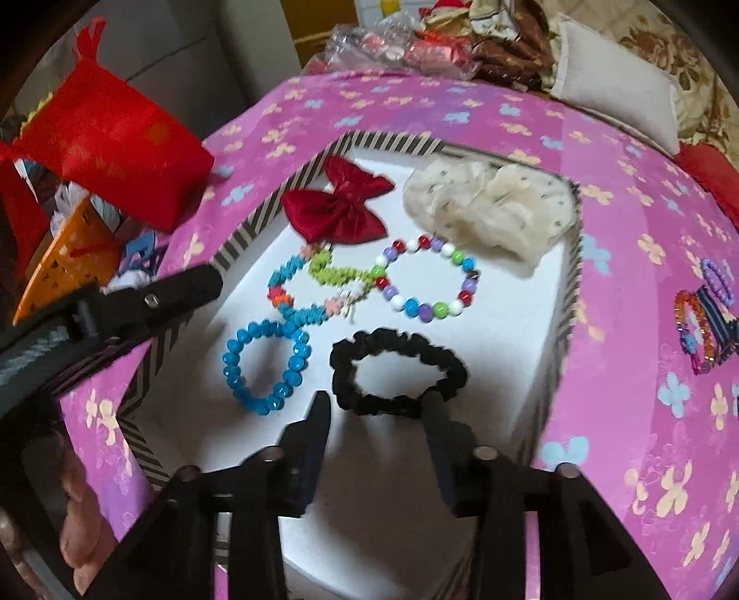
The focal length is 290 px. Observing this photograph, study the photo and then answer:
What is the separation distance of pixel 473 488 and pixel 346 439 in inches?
3.57

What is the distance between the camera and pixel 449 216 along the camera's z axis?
0.544ft

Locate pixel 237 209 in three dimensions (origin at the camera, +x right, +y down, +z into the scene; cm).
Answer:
(-14.9, -13.0, 27.0)

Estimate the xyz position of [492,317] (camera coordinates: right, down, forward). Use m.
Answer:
(0.074, -0.006, 0.164)

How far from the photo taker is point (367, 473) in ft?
0.445

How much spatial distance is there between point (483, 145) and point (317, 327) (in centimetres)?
28.2

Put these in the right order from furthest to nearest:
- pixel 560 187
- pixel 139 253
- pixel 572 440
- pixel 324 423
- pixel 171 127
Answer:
1. pixel 139 253
2. pixel 171 127
3. pixel 560 187
4. pixel 572 440
5. pixel 324 423

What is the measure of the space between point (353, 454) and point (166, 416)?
0.484 feet

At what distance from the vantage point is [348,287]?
187mm

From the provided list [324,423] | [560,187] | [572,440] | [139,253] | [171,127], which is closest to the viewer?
[324,423]

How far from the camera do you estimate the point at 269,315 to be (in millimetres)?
190

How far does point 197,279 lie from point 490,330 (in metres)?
0.158

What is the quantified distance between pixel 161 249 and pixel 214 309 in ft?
0.529

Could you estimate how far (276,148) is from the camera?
12.97 inches

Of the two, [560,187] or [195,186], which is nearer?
[560,187]

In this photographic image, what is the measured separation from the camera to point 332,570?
111 millimetres

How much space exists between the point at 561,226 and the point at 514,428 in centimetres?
14.0

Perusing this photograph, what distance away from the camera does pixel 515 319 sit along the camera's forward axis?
161 millimetres

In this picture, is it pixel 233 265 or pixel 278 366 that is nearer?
pixel 278 366

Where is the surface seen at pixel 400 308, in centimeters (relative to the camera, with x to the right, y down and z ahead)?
(1.7, -1.1, 17.4)

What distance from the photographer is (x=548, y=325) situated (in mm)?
155

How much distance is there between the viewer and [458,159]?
8.35 inches

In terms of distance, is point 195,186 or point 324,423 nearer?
point 324,423
